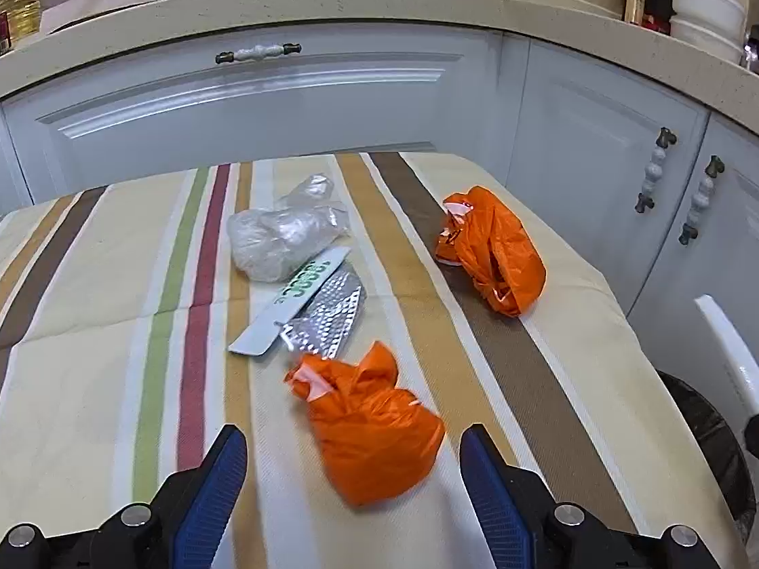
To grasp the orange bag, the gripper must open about 4 centimeters.
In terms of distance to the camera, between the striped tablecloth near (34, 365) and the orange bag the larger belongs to the striped tablecloth.
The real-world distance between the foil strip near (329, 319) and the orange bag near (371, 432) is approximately 8 centimeters.
